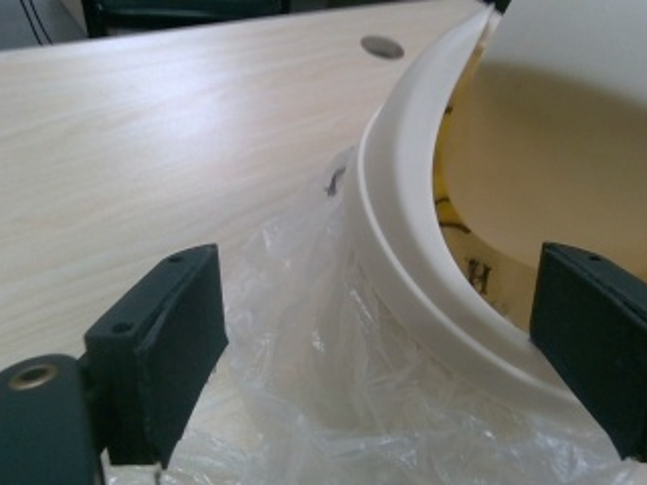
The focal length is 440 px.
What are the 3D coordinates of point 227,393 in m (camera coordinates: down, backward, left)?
(0.075, -0.219, 0.048)

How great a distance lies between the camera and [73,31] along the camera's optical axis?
46.99 inches

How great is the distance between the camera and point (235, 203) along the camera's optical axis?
0.30 metres

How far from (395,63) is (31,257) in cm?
36.8

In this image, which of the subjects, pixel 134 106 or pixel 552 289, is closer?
pixel 552 289

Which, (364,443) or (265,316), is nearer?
(364,443)

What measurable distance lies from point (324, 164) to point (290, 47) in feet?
0.55

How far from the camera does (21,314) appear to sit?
0.742 feet

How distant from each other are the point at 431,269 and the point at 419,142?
0.04 metres

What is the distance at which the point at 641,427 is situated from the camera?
66 millimetres

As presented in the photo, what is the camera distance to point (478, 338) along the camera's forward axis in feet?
0.37

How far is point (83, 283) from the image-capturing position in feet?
0.80

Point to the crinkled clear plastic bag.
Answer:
(312, 405)

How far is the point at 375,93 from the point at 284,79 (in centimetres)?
8.5

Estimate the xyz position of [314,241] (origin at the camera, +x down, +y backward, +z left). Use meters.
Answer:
(-0.001, -0.277, 0.005)

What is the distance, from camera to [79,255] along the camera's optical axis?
0.827 feet

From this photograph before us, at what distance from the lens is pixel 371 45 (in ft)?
1.53

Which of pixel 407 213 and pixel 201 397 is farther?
pixel 201 397
